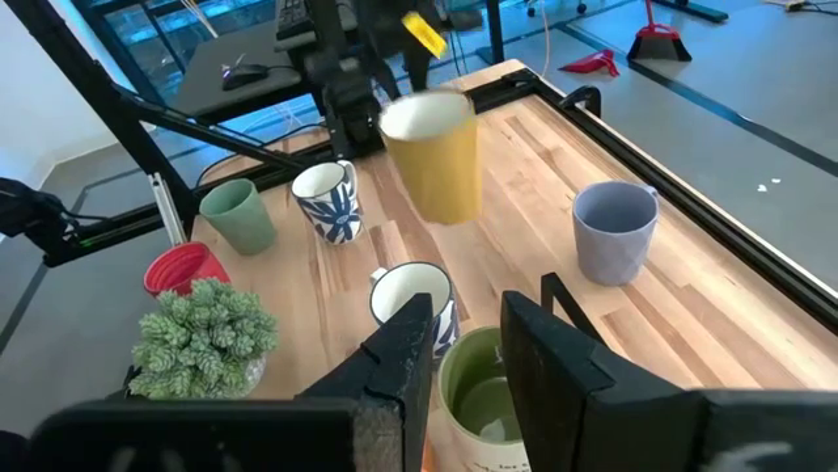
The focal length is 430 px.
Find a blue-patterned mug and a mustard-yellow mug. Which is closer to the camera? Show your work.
Blue-patterned mug: at (324, 188), depth ≈ 64.2 cm
Mustard-yellow mug: at (426, 122), depth ≈ 45.1 cm
Compare the depths: 45.1 < 64.2
Closer: mustard-yellow mug
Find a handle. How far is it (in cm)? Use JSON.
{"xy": [347, 164], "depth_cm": 64.7}
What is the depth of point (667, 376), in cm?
42.5
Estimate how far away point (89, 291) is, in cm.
213.9
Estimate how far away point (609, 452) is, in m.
0.05
